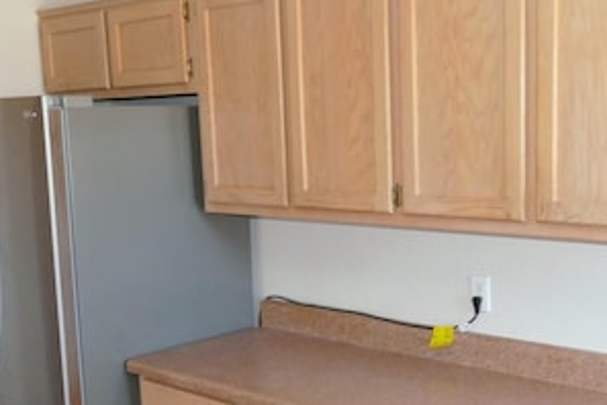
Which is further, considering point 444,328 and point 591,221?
point 444,328

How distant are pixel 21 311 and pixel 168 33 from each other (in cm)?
100

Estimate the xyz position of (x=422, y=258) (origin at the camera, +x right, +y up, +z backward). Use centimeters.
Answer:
(36, -17, -272)

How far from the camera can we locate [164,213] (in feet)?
9.68

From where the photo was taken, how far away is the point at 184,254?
9.85 feet

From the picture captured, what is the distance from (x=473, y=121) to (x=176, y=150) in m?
1.15

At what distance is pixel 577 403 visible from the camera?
7.23 feet

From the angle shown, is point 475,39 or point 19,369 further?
point 19,369

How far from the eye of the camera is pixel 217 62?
2797 millimetres

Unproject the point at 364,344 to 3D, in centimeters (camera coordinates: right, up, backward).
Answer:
(20, -46, -287)

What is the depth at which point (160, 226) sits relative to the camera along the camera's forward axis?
294 cm

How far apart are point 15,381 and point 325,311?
1039mm

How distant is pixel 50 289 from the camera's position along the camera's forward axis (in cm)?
275

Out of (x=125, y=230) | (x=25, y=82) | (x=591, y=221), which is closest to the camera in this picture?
(x=591, y=221)

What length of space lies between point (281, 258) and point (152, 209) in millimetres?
507

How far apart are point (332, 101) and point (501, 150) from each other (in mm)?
558

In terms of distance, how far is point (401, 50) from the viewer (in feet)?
7.56

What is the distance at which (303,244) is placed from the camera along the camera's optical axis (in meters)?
3.08

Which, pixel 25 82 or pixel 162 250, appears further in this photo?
pixel 25 82

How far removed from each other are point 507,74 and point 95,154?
1308 mm

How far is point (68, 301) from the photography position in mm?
2729

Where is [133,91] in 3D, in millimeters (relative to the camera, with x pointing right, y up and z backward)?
(-581, 378, -3167)

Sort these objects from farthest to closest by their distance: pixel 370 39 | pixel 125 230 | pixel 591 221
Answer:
1. pixel 125 230
2. pixel 370 39
3. pixel 591 221
